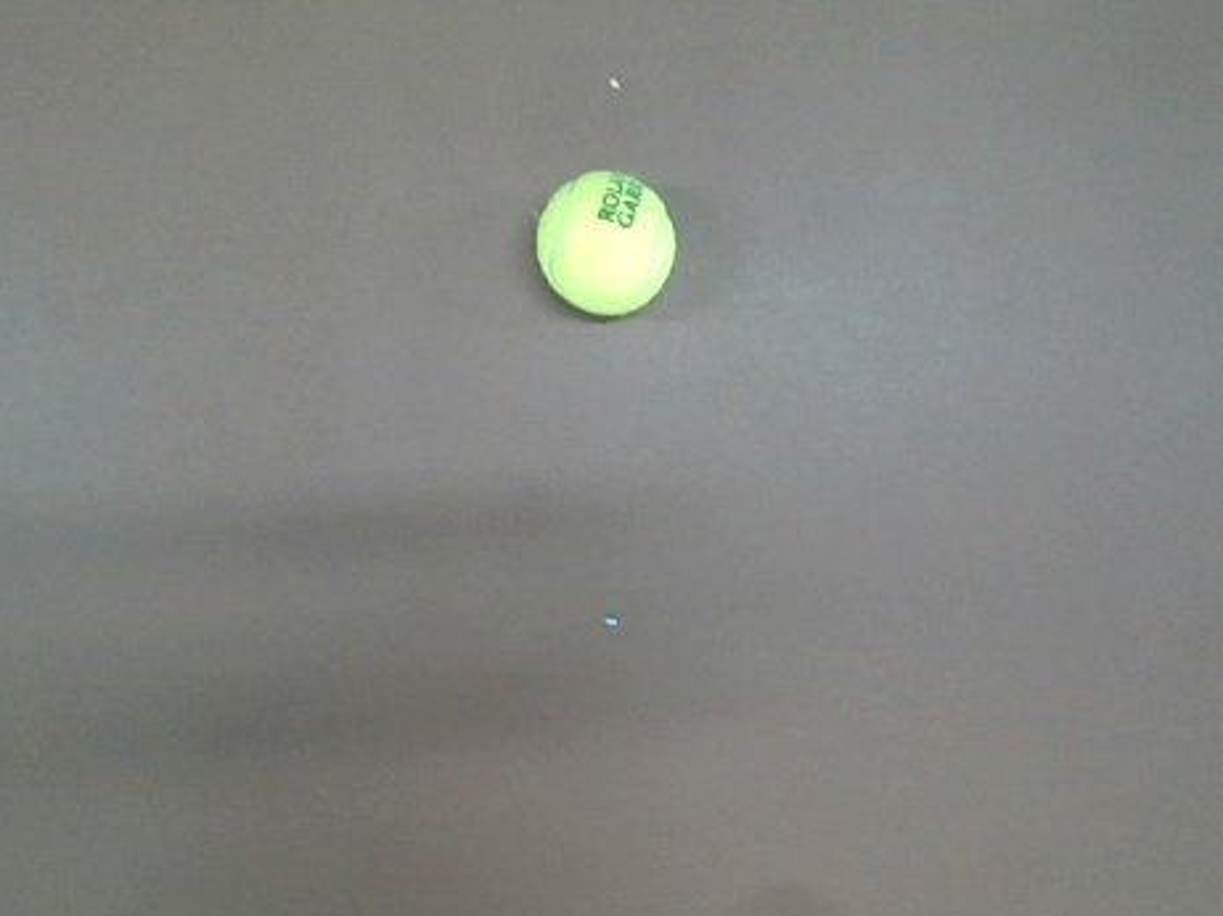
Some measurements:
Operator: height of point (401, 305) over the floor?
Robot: 0.000 meters.
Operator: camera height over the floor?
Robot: 0.567 meters.
